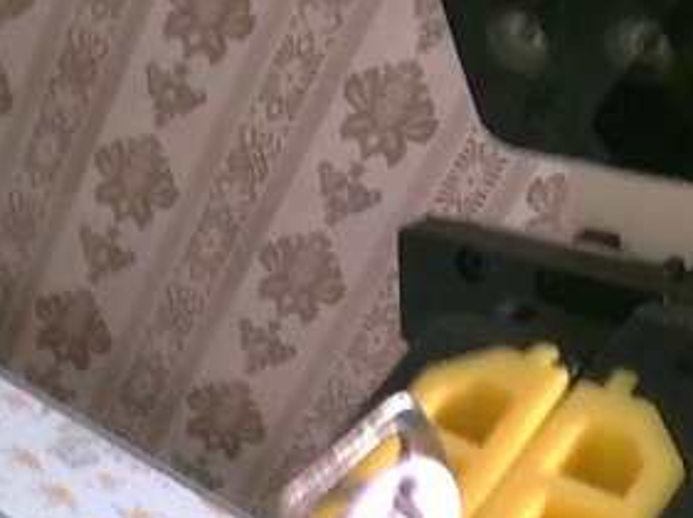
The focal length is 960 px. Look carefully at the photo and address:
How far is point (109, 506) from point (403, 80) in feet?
1.132

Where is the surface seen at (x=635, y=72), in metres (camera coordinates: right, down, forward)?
(0.037, -0.023, 0.126)

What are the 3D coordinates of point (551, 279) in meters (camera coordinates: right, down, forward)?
(0.033, 0.004, 0.156)

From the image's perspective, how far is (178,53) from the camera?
679 mm

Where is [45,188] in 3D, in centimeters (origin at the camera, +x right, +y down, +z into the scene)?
(-22.8, -5.3, 72.9)

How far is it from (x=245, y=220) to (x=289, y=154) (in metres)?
0.060

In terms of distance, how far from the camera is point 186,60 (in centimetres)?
67.9

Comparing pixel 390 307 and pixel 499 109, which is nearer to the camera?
pixel 499 109

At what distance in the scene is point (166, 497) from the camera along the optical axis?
0.663m

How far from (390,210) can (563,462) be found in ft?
1.820

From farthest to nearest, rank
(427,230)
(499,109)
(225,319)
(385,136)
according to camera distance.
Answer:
(225,319) > (385,136) > (427,230) > (499,109)

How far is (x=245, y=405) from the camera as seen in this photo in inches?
29.14

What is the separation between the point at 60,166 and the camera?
0.721m

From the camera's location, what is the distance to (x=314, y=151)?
0.676 m

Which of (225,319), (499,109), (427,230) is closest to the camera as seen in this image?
(499,109)

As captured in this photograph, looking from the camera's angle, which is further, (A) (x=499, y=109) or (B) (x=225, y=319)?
(B) (x=225, y=319)

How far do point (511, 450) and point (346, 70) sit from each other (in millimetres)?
553

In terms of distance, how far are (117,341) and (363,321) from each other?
201 millimetres

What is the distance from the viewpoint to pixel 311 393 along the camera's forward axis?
72.5 centimetres

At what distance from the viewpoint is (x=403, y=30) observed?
643mm

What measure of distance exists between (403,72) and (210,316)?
0.230 metres

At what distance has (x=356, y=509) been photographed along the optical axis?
0.101 meters
